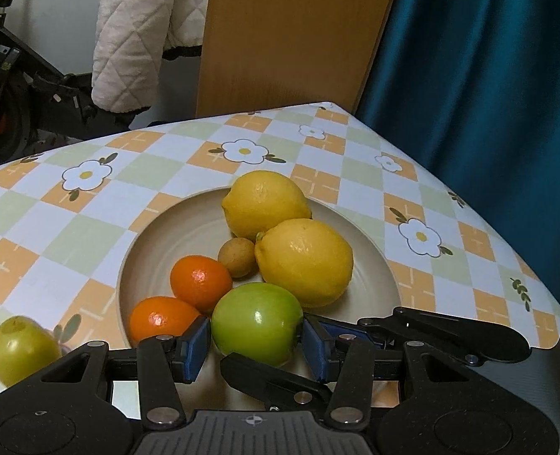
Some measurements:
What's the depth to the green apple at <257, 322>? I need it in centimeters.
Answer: 13.4 cm
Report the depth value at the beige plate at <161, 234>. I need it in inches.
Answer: 8.5 in
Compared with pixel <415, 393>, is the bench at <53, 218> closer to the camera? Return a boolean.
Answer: false
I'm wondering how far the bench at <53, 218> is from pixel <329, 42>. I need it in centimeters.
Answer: 51.0 cm
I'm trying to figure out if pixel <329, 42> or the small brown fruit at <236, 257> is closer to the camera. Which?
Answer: the small brown fruit at <236, 257>
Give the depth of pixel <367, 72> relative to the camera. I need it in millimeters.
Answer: 535 mm
